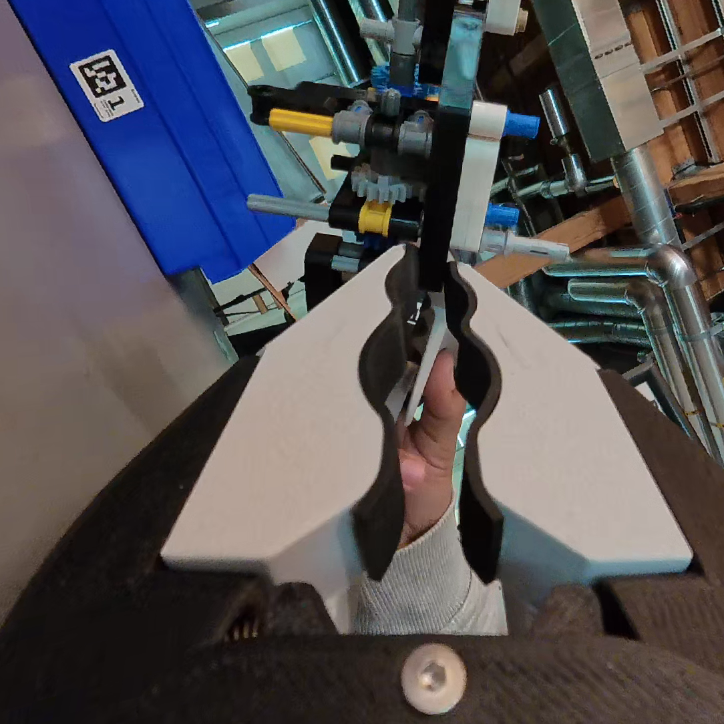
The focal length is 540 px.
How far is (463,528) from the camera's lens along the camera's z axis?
3.18 inches

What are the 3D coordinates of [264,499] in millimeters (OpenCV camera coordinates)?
(-12, 17, 76)

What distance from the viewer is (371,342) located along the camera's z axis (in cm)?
10.1

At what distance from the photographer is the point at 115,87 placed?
15.14 inches

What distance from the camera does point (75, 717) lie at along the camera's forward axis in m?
0.059

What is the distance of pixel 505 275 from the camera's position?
2983mm

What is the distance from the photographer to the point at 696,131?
9.664 ft

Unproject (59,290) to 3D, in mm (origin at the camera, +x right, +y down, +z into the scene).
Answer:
(-103, -27, 207)

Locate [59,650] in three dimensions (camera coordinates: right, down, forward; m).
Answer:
(-0.030, 0.029, 0.064)

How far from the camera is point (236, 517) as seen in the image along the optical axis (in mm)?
74

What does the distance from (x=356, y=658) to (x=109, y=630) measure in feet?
0.091

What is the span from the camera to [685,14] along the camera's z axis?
2628 mm

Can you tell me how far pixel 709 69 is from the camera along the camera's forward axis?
259.0 centimetres
